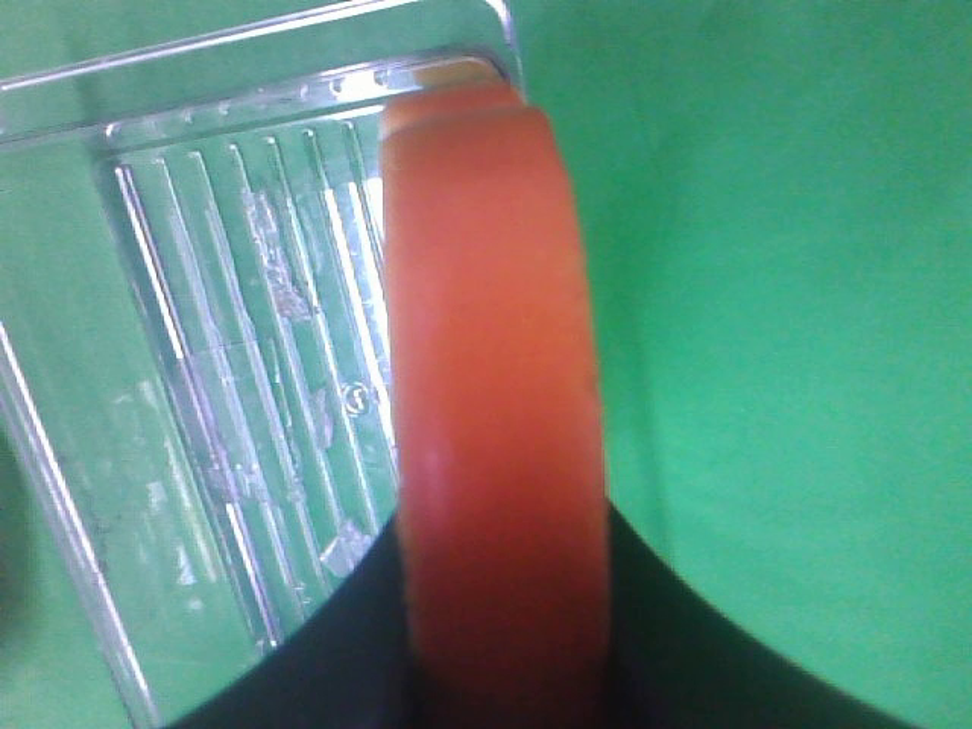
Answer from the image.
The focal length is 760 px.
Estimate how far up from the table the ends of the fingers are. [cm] 10.2
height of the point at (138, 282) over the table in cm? 0.0
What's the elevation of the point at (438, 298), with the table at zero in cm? 13.6
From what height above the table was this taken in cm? 20.4
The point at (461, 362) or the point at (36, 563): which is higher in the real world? point at (461, 362)
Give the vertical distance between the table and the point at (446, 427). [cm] 14.1
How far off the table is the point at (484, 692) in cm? 14.7
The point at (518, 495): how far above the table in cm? 14.2
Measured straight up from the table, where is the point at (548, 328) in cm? 13.6
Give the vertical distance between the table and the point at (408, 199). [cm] 13.0
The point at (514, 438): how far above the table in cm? 14.0
